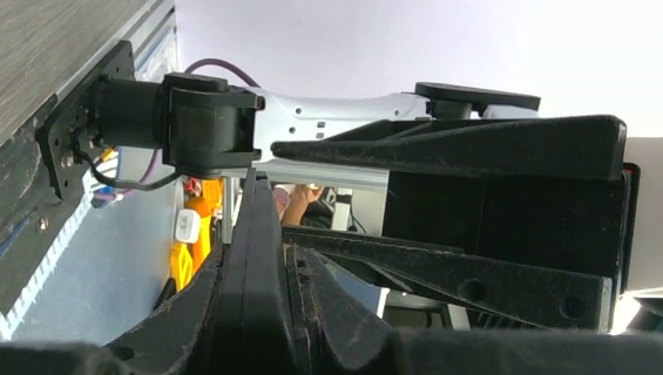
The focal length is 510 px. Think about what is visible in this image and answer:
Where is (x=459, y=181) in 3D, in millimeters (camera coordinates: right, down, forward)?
(54, -3, 226)

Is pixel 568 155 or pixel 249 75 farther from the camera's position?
pixel 249 75

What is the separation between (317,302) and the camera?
9.4cm

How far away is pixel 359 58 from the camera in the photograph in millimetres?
746

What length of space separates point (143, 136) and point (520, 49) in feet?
1.783

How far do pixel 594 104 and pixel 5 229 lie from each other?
781mm

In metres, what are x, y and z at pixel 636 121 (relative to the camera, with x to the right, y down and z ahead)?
(0.452, -0.099, 0.807)

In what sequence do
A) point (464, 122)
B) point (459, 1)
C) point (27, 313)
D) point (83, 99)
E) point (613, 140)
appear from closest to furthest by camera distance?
point (613, 140)
point (464, 122)
point (27, 313)
point (83, 99)
point (459, 1)

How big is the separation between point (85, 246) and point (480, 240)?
15.53 inches

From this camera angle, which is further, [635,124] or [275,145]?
[635,124]

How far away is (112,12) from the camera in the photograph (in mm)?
485

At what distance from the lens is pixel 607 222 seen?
18.9cm

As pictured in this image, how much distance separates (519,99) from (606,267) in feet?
1.268

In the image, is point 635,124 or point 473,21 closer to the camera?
point 473,21

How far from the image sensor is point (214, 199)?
3.464 ft

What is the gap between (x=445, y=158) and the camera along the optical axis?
7.60 inches

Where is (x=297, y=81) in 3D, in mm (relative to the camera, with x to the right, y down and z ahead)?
(-54, -161, 771)

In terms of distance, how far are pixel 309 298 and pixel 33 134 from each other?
344 mm

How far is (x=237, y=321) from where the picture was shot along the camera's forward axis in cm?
7.8

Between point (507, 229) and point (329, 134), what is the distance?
284 millimetres

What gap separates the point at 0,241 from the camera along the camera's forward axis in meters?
0.324

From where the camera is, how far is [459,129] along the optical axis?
19.8 cm

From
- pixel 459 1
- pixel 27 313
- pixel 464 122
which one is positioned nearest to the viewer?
pixel 464 122
